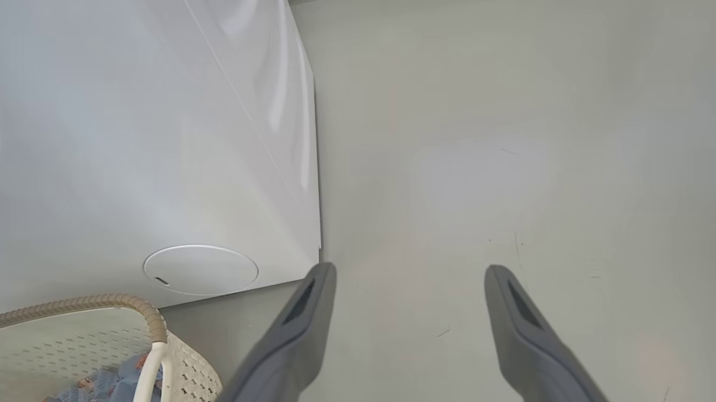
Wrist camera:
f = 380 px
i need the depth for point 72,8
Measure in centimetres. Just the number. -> 19.2
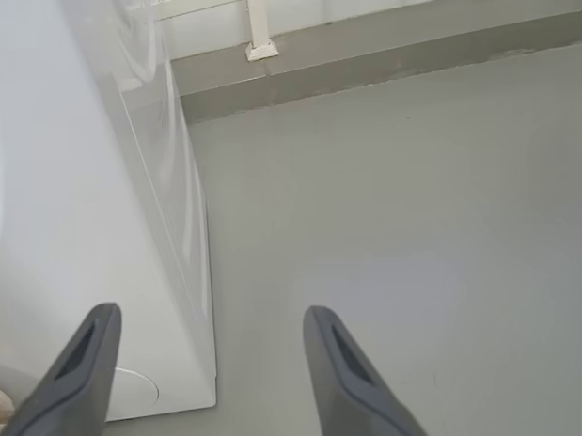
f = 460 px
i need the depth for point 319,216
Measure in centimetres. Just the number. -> 73.1
